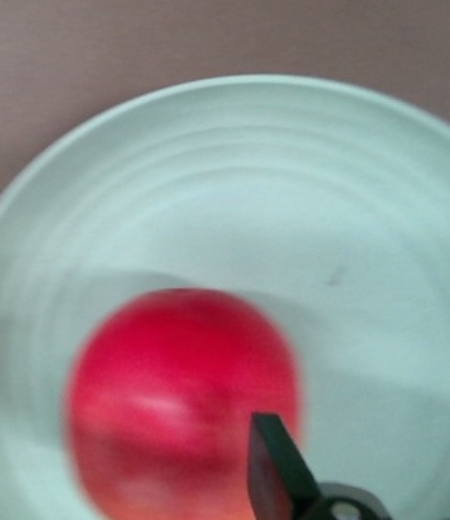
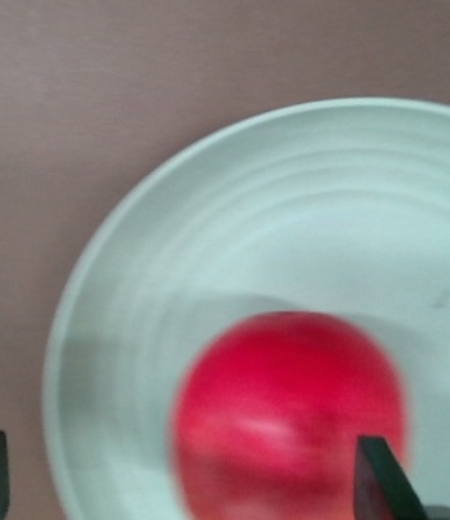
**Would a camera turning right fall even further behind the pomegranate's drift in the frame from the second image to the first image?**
Yes

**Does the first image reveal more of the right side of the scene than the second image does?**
Yes

